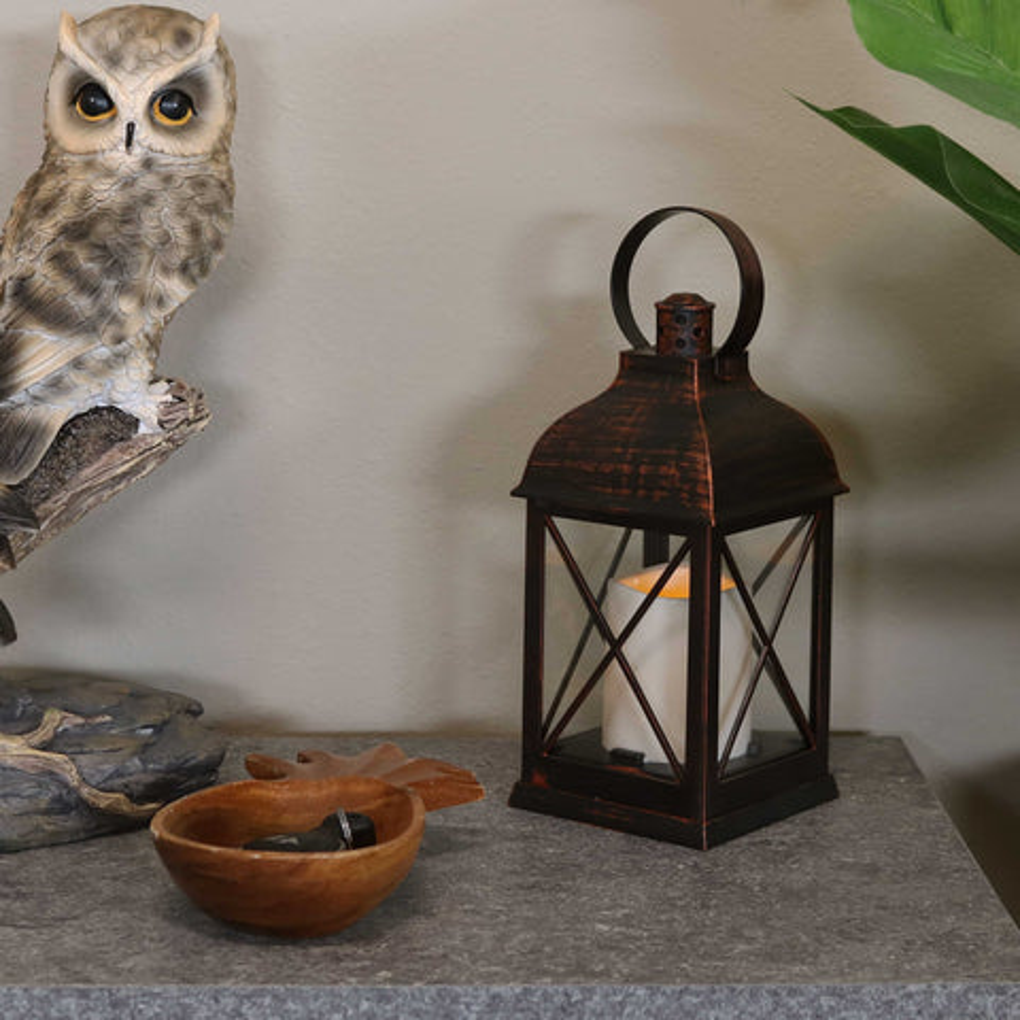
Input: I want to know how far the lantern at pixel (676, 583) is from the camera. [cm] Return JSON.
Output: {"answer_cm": 98.1}
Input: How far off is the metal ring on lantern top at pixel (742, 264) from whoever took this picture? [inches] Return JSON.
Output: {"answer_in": 38.7}
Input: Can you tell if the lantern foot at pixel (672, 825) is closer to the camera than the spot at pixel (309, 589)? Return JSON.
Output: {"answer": true}
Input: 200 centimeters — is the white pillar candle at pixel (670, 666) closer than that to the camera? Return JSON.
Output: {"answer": true}
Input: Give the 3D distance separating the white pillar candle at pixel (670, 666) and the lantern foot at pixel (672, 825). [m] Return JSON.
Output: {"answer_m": 0.064}
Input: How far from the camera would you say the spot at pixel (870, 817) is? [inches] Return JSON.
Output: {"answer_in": 39.2}
